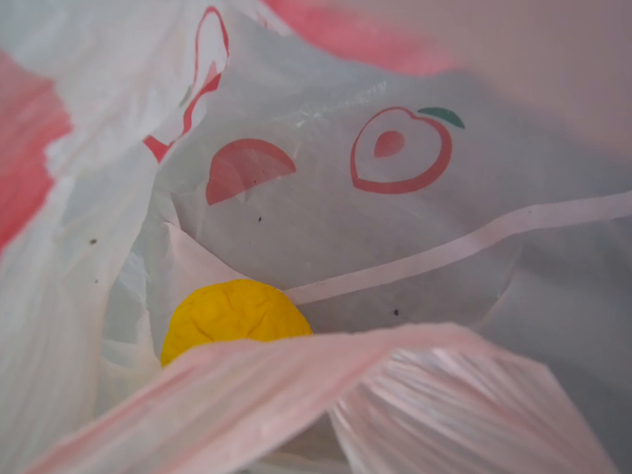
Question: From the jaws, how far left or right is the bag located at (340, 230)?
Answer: 1.3in right.

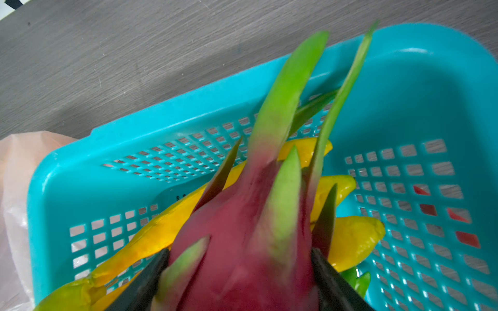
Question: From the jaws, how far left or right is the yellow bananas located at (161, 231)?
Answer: 2.2in left.

